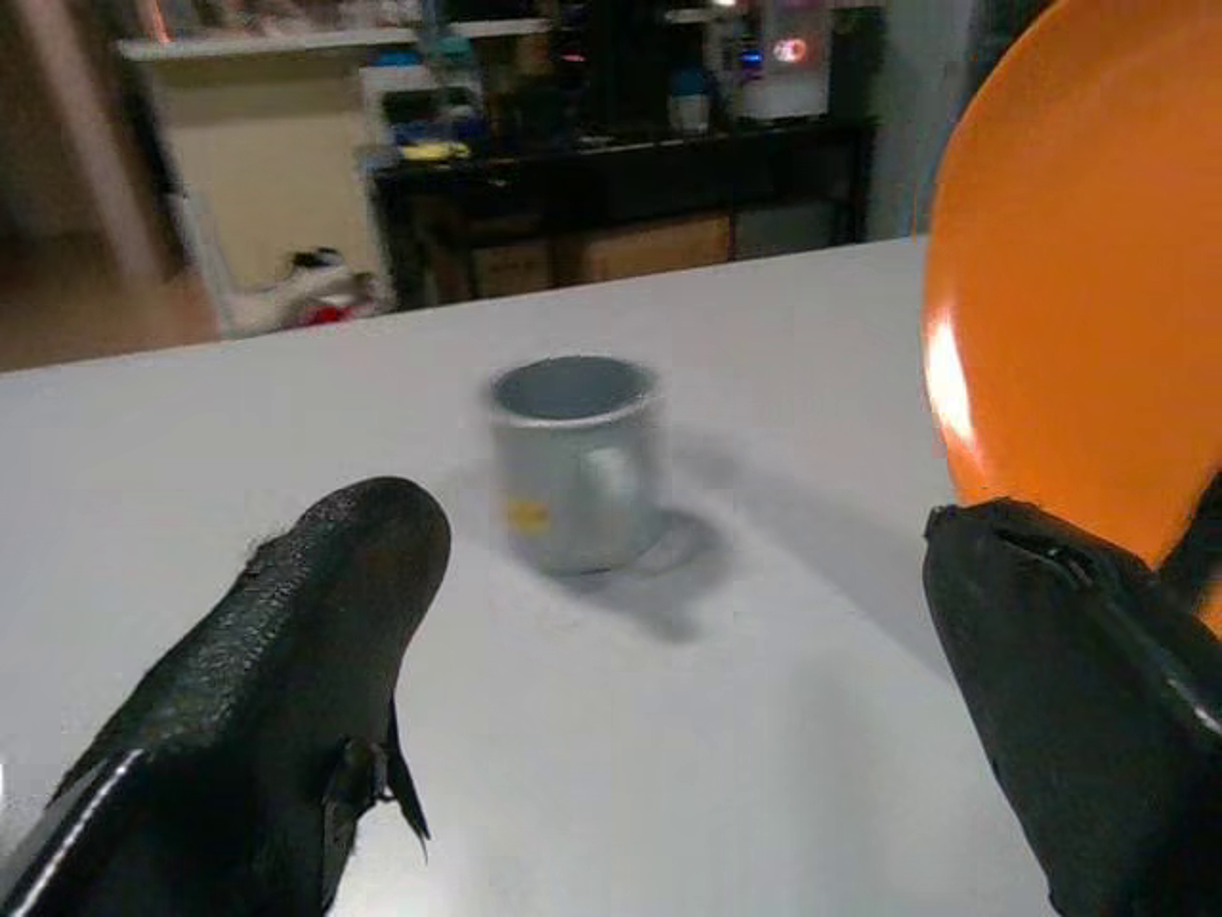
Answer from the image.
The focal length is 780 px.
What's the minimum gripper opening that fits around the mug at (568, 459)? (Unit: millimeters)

Around 70 millimeters, I'd say.

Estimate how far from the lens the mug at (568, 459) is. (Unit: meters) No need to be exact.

Estimated at 0.32 meters.

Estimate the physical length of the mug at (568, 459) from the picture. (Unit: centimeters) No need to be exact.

around 11 centimeters

